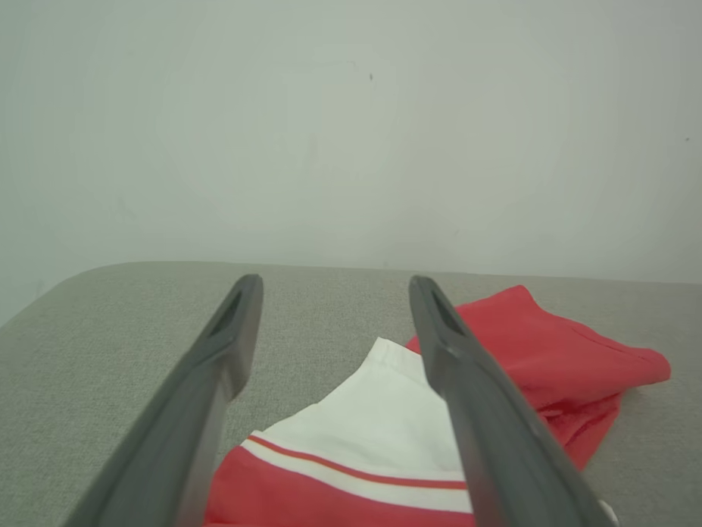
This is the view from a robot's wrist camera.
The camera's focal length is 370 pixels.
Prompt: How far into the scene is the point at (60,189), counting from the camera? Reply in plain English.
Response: The range from the camera to the point at (60,189) is 22.2 inches.

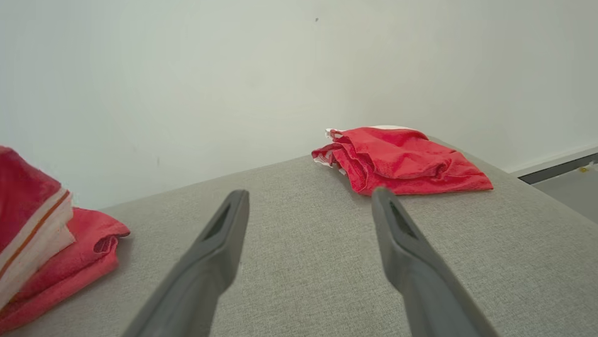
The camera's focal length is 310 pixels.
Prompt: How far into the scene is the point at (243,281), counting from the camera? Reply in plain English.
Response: The range from the camera to the point at (243,281) is 10.6 inches.

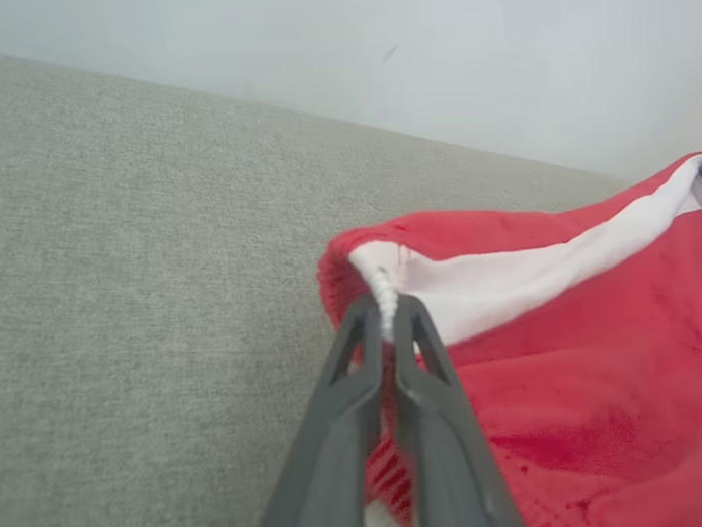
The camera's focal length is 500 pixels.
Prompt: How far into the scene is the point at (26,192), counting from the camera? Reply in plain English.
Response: The range from the camera to the point at (26,192) is 6.3 inches.

